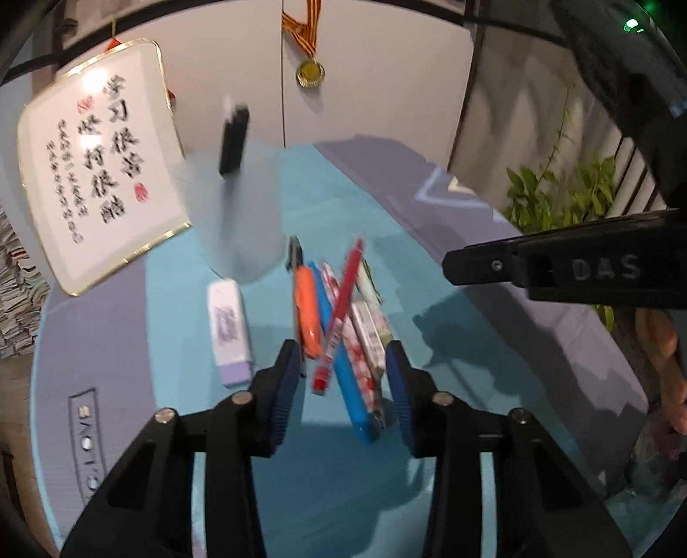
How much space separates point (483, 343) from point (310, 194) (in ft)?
0.78

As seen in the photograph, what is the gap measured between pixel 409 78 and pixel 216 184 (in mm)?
655

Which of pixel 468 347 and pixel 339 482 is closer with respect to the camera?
pixel 339 482

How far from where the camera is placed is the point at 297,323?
0.587 feet

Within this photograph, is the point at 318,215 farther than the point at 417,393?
Yes

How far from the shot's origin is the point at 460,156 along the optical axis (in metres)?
0.79

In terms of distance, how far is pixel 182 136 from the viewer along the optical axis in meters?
0.44

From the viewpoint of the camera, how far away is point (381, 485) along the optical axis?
11.5 cm

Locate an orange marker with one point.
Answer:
(308, 314)

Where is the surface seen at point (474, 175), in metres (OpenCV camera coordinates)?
(0.446, -0.356, 0.787)

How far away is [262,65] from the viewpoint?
1.312 feet

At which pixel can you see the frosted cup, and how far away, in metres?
(247, 214), 0.166 metres

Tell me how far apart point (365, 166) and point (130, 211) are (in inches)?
12.02

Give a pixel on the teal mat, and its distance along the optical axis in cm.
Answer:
(323, 475), 11.9 cm

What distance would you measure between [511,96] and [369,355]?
826mm

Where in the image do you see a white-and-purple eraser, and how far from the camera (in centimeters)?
[229, 332], 16.0 centimeters

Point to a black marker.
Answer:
(234, 140)

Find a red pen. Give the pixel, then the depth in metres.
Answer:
(341,314), 0.178 metres

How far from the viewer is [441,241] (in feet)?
0.83

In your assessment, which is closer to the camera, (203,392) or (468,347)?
(203,392)

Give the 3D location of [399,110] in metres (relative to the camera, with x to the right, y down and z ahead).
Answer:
(0.146, -0.449, 0.599)

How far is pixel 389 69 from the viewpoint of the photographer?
1.634 feet

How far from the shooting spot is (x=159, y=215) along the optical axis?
0.22 metres
